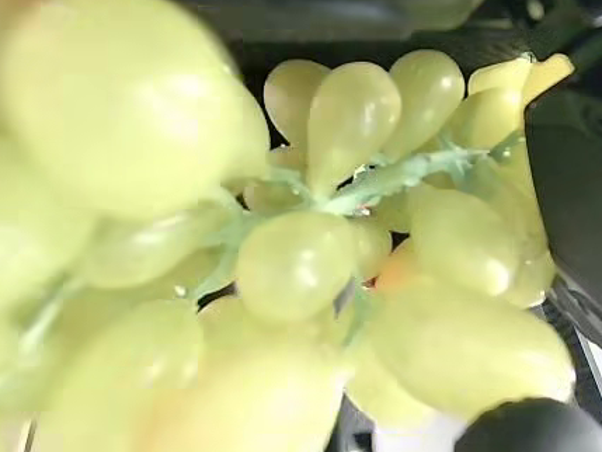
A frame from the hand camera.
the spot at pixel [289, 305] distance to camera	69 mm
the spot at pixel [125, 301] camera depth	68 mm
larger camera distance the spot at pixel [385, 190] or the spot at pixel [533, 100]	The spot at pixel [385, 190]
